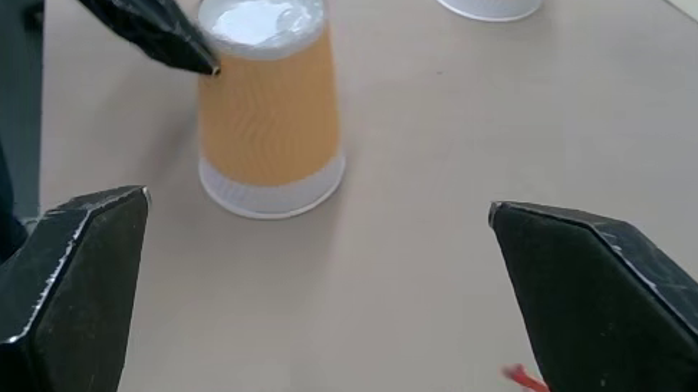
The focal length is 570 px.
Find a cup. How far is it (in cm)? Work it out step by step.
Location: (272, 158)
Opposite edges: (198, 99), (336, 95)
Apparent size = √((336 − 198)² + (99 − 95)²) = 138 px
True size ≈ 5.9 cm
Distance = focal length × true size / apparent size = 570 × 5.9 / 138 = 24.4 cm
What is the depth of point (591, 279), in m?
0.075
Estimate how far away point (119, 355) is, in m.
0.084
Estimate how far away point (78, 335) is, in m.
0.068
